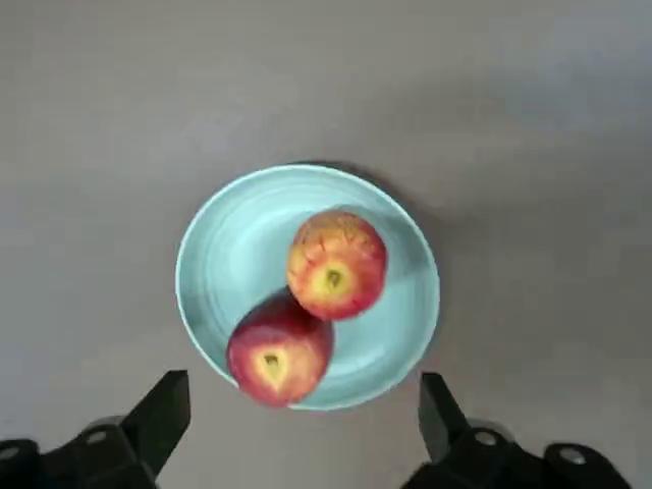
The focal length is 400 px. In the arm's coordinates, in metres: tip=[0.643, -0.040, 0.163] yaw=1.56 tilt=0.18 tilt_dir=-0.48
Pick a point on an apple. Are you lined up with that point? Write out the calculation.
Apple: at (338, 252)
Spot straight below the gripper: (329, 287)
Error right in the image: about 0.006 m
Error up in the image: about 0.022 m
Image right, in the arm's axes = (cos(yaw), sin(yaw)) = (cos(1.56), sin(1.56)) = (0.011, 1.000)
Image up, in the arm's axes = (-sin(yaw), cos(yaw)) = (-1.000, 0.011)
Move = error right * image right + error up * image up = 0.006 * (0.011, 1.000) + 0.022 * (-1.000, 0.011) = (-0.022, 0.006) m
New position = tip + move = (0.643, -0.040) + (-0.022, 0.006) = (0.621, -0.034) m
Length of the move = sqrt((-0.022)^2 + 0.006^2) = 0.023 m
Lined up (within 0.02 m)? 0.023 >= 0.02, so no
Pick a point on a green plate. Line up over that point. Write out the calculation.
Green plate: at (236, 241)
Spot straight below the gripper: (329, 287)
Error right in the image: about -0.078 m
Error up in the image: about 0.012 m
Image right, in the arm's axes = (cos(yaw), sin(yaw)) = (cos(1.56), sin(1.56)) = (0.011, 1.000)
Image up, in the arm's axes = (-sin(yaw), cos(yaw)) = (-1.000, 0.011)
Move = error right * image right + error up * image up = -0.078 * (0.011, 1.000) + 0.012 * (-1.000, 0.011) = (-0.013, -0.078) m
New position = tip + move = (0.643, -0.040) + (-0.013, -0.078) = (0.630, -0.118) m
Length of the move = sqrt((-0.013)^2 + (-0.078)^2) = 0.079 m
Lined up to begin with (within 0.02 m)? 0.079 >= 0.02, so no
